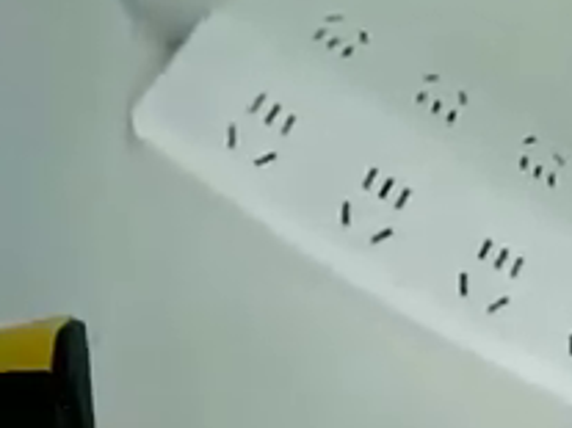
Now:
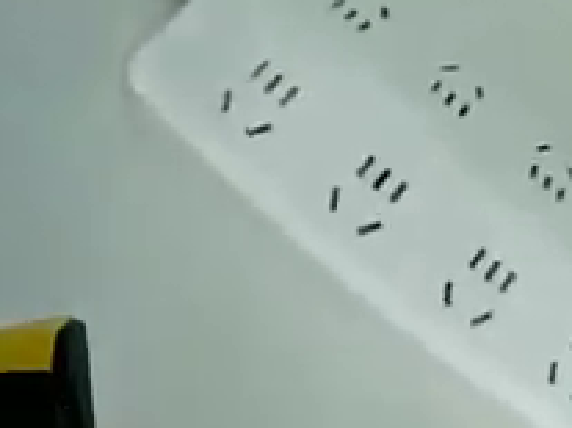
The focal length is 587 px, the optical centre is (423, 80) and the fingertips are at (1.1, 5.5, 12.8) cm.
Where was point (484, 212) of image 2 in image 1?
[484, 206]
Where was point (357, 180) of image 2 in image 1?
[364, 193]
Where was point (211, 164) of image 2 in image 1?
[224, 196]
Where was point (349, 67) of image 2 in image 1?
[339, 91]
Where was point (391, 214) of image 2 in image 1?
[398, 219]
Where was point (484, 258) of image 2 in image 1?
[492, 248]
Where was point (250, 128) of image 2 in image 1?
[256, 158]
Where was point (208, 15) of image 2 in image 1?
[200, 57]
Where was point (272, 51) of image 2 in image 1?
[266, 84]
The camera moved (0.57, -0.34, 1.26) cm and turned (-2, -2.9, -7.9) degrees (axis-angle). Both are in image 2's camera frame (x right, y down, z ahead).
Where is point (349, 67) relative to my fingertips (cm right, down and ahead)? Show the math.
Same point in image 1: (339, 91)
Lens distortion: small
Without the rotation = (339, 91) rotated by (2, 2.9, 7.9) degrees = (370, 61)
Shift in x = 370 - 349 = 21 px
Pixels from centre = 370 - 423 = -53 px
Depth = (focal length * move right - pixels from centre * move ahead) / shift = (587 * 0.57 - (-53) * 1.26) / 21 = (334.59 - (-66.78)) / 21 = 401.37 / 21 = 19.1 cm
Right of the camera = (x - centre x) * depth / focal length = (349 - 423) * 19.1 / 587 = -2.4 cm
Down from the camera = (y - centre y) * depth / focal length = (67 - 80) * 19.1 / 587 = -0.4 cm
From the fingertips = (right, down, depth) - fingertips = (-2.4, -0.4, 19.1) - (1.1, 5.5, 12.8) = (-3.5, -5.9, 6.3) cm
Between the fingers? no
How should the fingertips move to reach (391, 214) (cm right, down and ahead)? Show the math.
Same point in image 1: (398, 219)
Lens distortion: small
Without the rotation = (398, 219) rotated by (2, 2.9, 7.9) degrees = (410, 195)
Shift in x = 410 - 391 = 19 px
Pixels from centre = 410 - 423 = -13 px
Depth = (focal length * move right - pixels from centre * move ahead) / shift = (587 * 0.57 - (-13) * 1.26) / 19 = (334.59 - (-16.38)) / 19 = 350.97 / 19 = 18.5 cm
Right of the camera = (x - centre x) * depth / focal length = (391 - 423) * 18.5 / 587 = -1.0 cm
Down from the camera = (y - centre y) * depth / focal length = (214 - 80) * 18.5 / 587 = 4.2 cm
From the fingertips = (right, down, depth) - fingertips = (-1.0, 4.2, 18.5) - (1.1, 5.5, 12.8) = (-2.1, -1.3, 5.7) cm
Between the fingers? no
